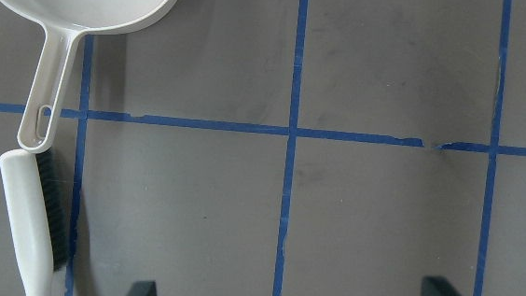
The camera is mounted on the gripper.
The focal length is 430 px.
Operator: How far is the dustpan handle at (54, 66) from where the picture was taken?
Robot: 45.0 cm
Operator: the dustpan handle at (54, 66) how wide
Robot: 3.5 cm
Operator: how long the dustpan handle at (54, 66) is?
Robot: 13.0 cm
